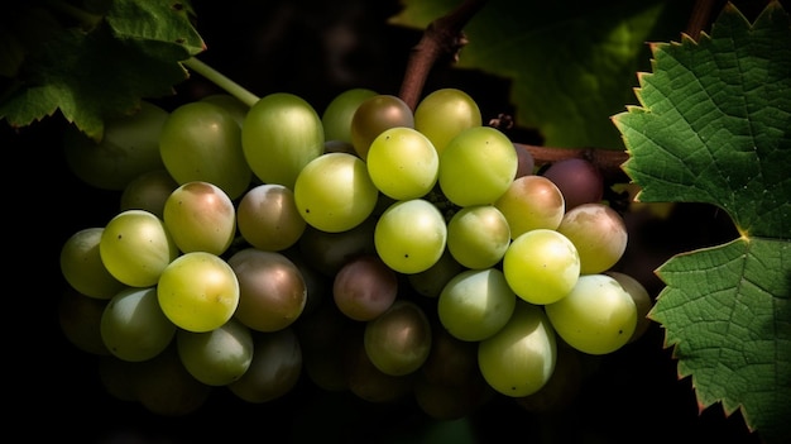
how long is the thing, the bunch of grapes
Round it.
13 centimeters.
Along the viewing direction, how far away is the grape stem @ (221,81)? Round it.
32 centimeters.
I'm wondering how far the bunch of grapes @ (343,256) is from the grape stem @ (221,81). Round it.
6 centimeters.
